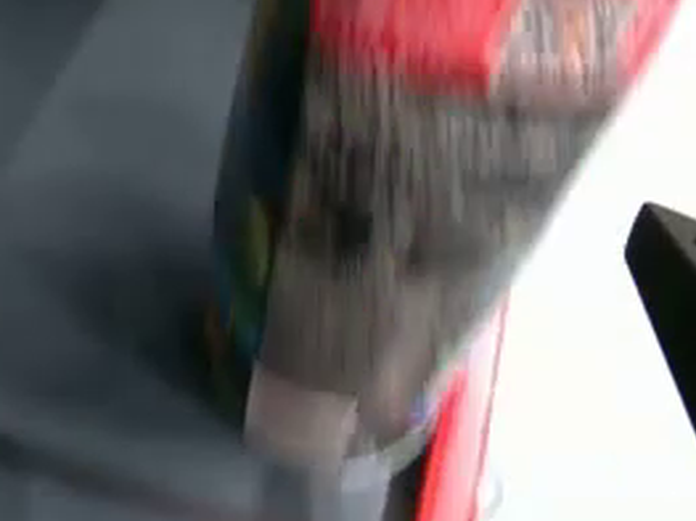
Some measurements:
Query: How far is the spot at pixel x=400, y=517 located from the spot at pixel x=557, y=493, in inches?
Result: approx. 35.9 inches
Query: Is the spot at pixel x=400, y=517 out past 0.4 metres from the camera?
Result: no
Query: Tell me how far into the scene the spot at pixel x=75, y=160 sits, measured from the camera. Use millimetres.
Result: approx. 270 millimetres
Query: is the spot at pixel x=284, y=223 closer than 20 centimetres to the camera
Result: yes
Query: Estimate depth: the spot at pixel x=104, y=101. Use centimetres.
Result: approx. 28.5 centimetres
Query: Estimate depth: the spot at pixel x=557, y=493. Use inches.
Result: approx. 42.5 inches
